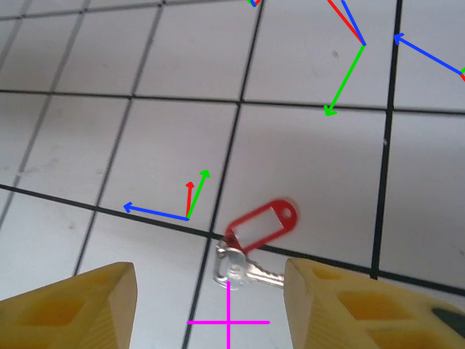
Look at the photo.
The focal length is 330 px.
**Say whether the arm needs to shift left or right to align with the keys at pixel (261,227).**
right

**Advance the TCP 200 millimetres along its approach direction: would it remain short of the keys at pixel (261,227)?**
No

